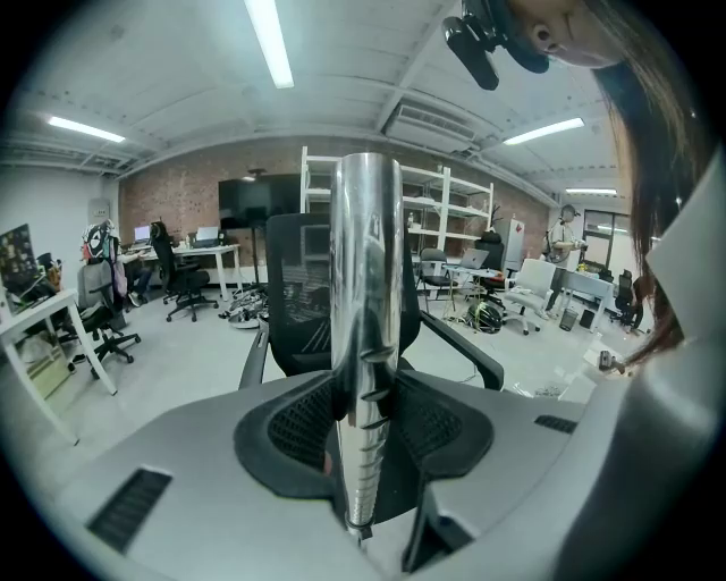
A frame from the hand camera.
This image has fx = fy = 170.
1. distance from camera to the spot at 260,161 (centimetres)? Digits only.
220.3
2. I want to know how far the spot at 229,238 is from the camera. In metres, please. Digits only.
2.422
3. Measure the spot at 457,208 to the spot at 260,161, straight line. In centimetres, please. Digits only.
326.1
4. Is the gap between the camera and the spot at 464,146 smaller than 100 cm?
No.
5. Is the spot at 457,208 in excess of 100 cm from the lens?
Yes.
